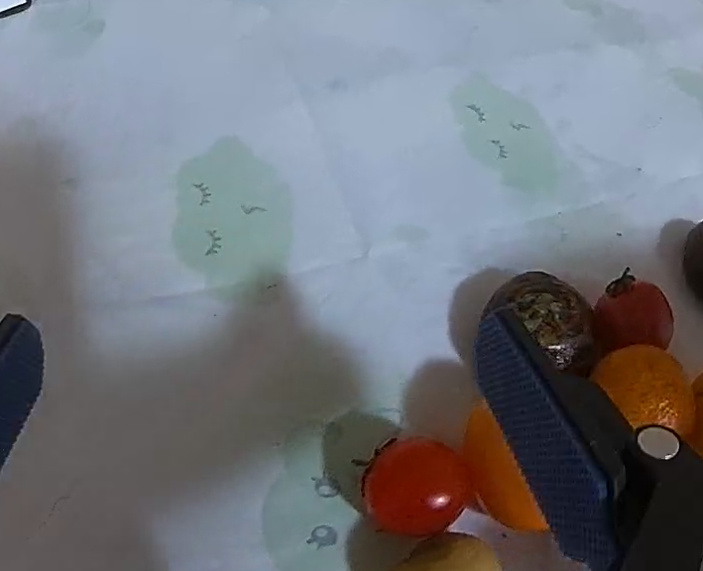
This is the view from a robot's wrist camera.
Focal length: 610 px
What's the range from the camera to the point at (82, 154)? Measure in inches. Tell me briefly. Roughly 8.6 in.
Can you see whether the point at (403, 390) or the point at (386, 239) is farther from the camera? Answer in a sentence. The point at (386, 239) is the farther one.
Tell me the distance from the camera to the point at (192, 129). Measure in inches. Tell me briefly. Roughly 9.1 in from the viewpoint.
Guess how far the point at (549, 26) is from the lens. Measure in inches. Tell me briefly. Maybe 12.0 in.
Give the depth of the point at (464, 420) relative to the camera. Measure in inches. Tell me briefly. Estimated at 7.2 in.
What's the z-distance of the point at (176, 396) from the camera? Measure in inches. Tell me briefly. About 6.9 in.
